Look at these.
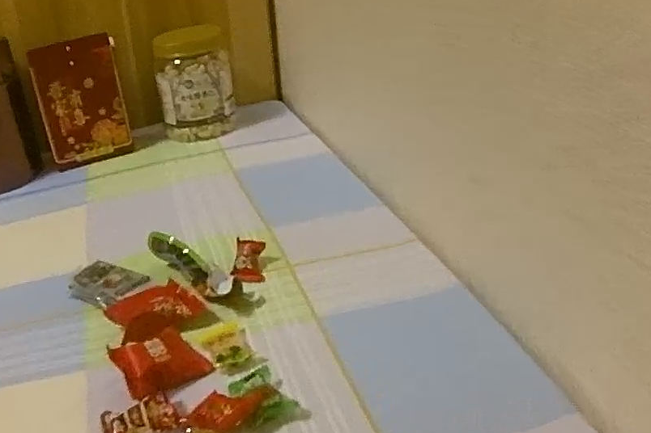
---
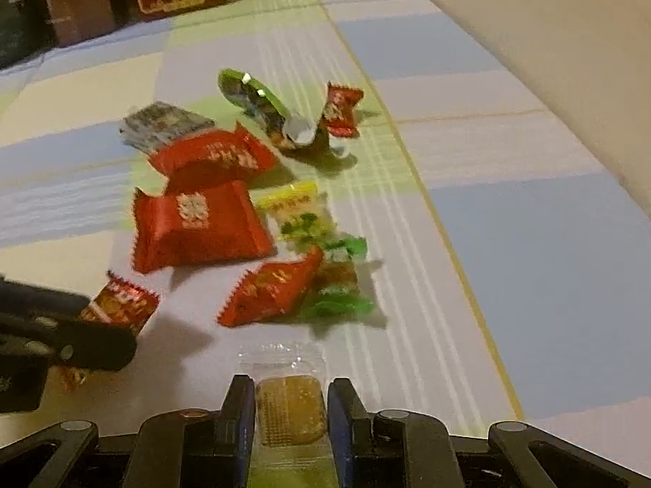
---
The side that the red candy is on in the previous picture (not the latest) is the left.
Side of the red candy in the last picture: left.
